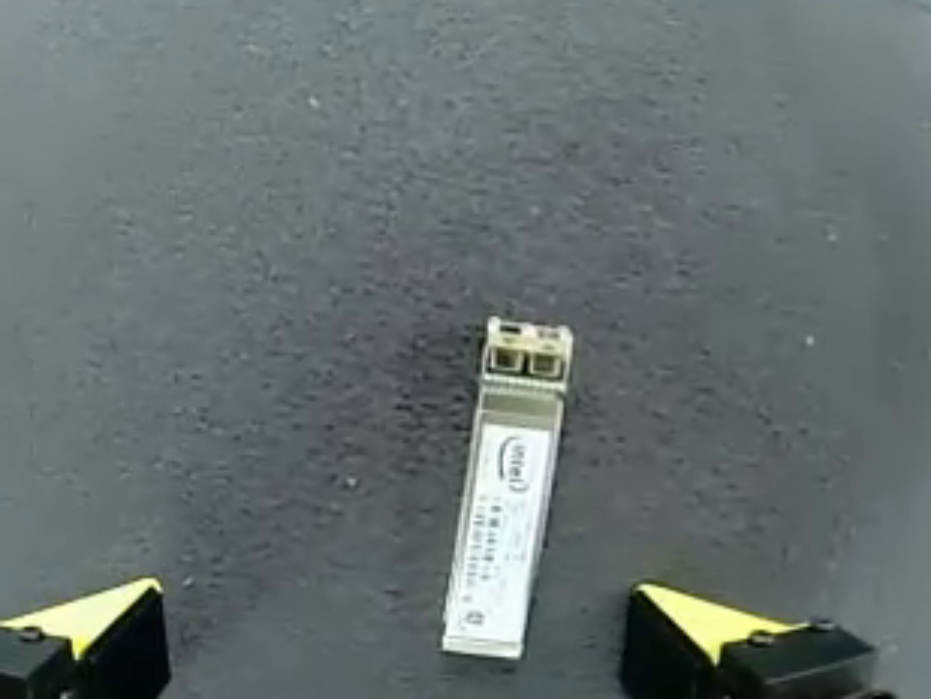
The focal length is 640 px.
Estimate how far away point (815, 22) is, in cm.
10.8
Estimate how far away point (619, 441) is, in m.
0.11
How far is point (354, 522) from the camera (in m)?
0.11
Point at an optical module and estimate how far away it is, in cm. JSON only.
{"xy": [504, 486], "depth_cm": 10.0}
